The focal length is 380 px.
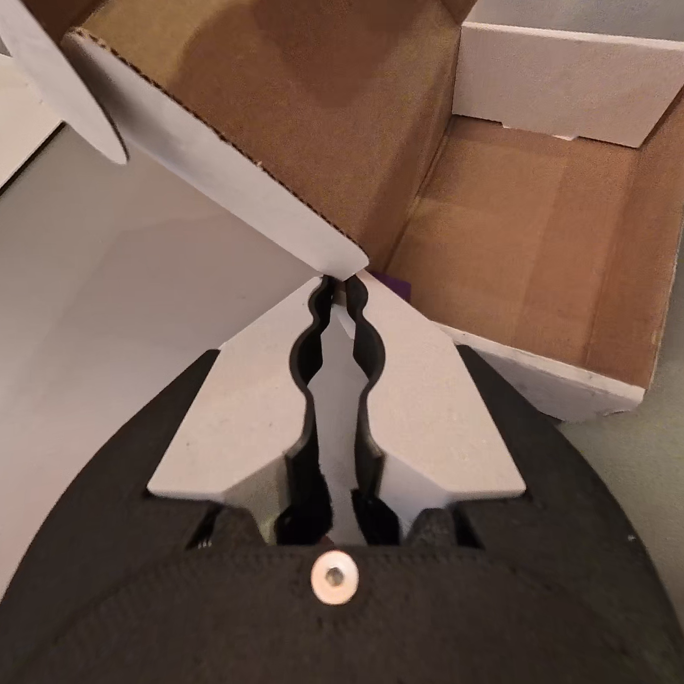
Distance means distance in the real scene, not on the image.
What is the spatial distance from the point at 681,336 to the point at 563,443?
0.491ft

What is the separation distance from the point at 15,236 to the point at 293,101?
0.737 ft

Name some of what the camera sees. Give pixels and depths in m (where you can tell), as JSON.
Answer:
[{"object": "grey table", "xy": [32, 327], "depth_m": 0.216}, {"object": "purple cube", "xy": [395, 284]}]

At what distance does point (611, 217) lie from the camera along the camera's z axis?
0.617 ft

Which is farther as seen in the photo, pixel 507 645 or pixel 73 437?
pixel 73 437

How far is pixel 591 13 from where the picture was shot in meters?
0.23

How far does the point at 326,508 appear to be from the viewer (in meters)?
0.17

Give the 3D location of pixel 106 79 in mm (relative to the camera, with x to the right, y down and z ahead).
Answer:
(-49, -55, 75)

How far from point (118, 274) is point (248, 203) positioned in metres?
0.16

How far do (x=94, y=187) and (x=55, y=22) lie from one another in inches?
7.38

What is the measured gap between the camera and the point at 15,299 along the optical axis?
223 millimetres

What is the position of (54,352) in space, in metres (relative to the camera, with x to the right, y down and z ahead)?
(-0.159, 0.005, 0.209)

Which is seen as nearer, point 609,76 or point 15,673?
point 15,673

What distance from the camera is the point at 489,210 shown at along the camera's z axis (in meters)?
0.20

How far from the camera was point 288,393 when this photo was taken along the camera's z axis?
0.272 ft

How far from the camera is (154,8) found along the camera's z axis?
10.0 centimetres

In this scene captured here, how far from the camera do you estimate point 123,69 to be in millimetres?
70
